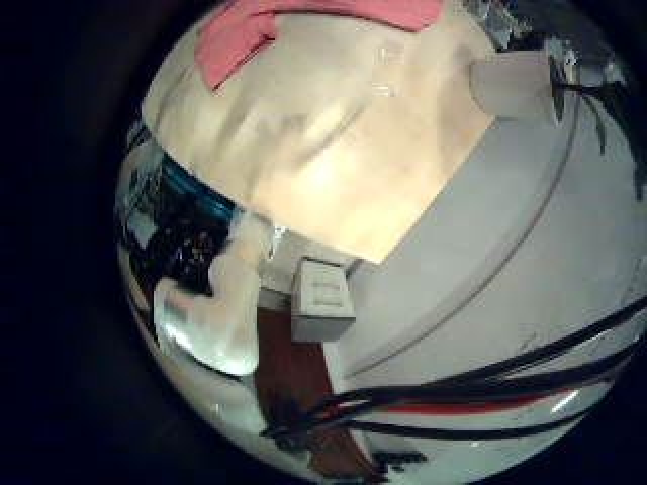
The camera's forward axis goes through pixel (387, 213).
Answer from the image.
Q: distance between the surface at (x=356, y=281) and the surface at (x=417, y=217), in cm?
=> 101.1 centimeters
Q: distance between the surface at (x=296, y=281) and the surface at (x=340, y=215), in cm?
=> 117.5 centimeters
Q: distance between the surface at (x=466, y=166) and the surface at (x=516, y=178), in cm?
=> 32.4 centimeters
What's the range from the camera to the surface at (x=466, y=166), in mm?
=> 873 millimeters
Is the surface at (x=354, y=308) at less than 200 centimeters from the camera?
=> yes
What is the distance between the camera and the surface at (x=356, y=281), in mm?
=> 1189 millimeters
